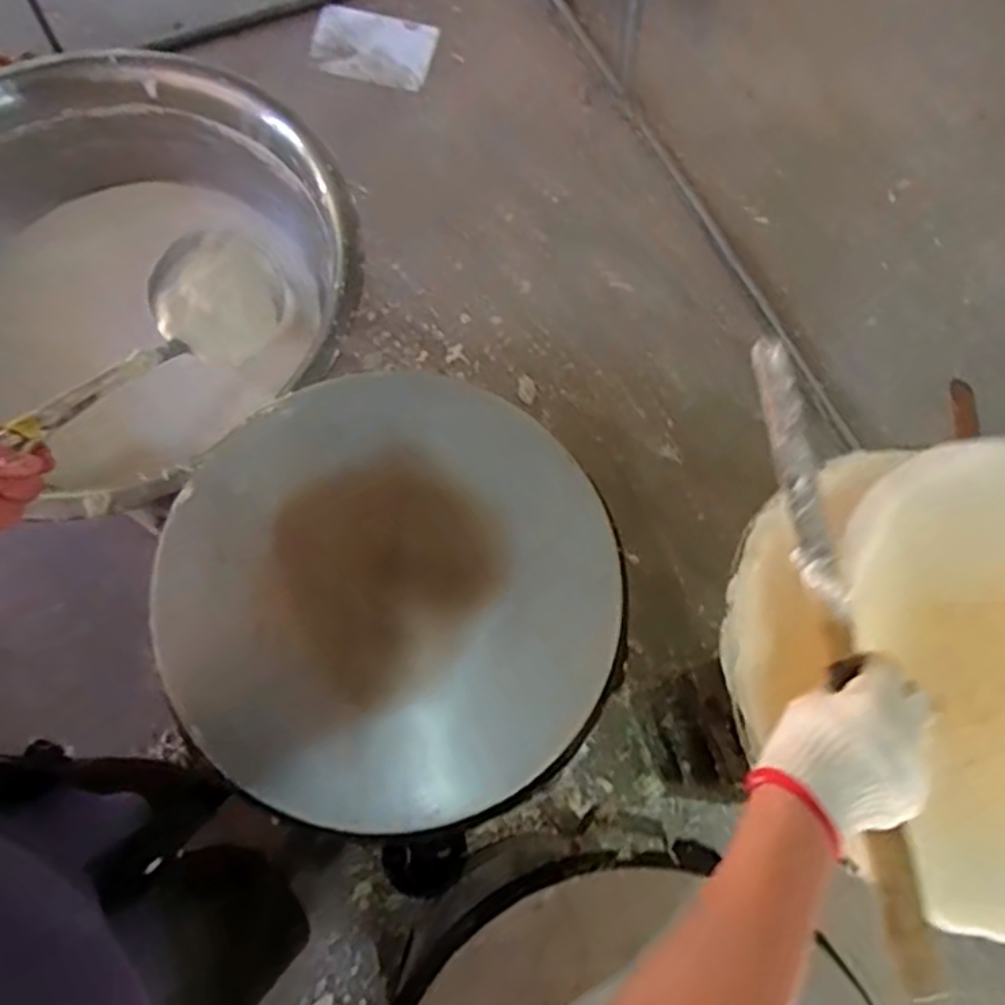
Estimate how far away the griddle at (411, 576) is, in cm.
65.5
